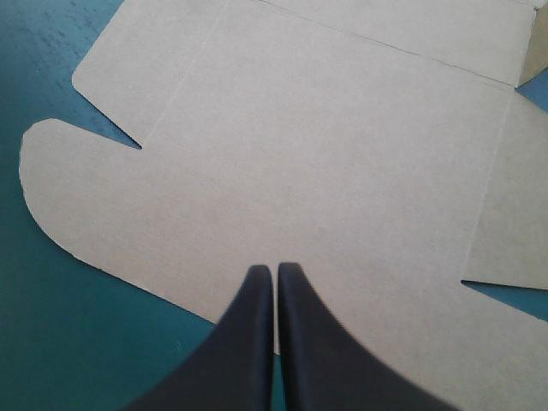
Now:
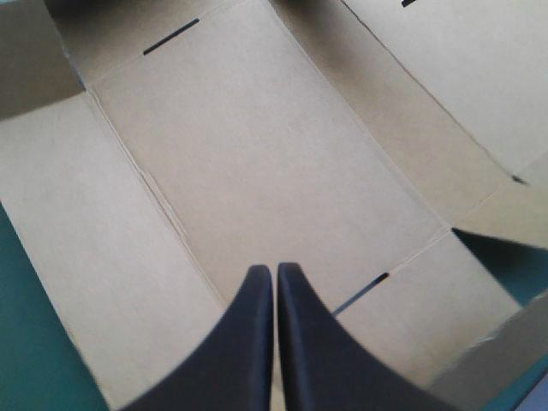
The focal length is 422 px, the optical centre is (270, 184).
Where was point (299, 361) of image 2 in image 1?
on the gripper
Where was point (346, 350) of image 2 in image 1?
on the gripper
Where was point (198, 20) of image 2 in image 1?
out of view
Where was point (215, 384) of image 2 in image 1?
on the gripper
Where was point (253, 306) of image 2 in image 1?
on the gripper
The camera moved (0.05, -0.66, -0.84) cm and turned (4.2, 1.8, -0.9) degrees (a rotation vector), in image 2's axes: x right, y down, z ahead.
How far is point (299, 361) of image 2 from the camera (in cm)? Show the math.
Same point in image 1: it moves with the camera, so can't triangulate
Depth ≈ 7.2 cm
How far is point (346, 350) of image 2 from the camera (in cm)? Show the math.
Same point in image 1: it moves with the camera, so can't triangulate
Depth ≈ 7.5 cm
